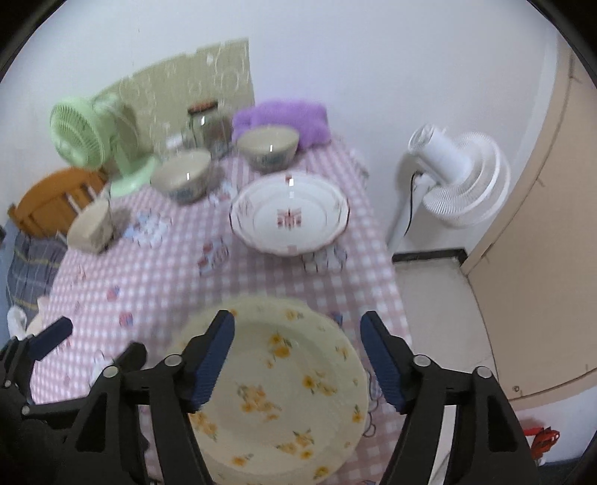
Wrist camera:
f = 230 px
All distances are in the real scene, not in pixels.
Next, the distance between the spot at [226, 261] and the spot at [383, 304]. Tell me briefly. ~22.2 centimeters
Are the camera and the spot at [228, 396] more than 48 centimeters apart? Nope.
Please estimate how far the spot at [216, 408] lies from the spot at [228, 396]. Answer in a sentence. The distance is about 2.1 centimeters.
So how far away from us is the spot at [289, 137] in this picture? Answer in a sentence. Its depth is about 42.2 centimeters.
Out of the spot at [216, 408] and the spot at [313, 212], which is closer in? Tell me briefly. The spot at [216, 408], it seems.
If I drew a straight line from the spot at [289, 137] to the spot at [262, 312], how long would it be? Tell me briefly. About 35.6 centimeters apart.
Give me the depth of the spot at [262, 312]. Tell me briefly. Close to 22.2 centimeters.
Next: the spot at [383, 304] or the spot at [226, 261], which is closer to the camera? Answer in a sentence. I'd say the spot at [383, 304].
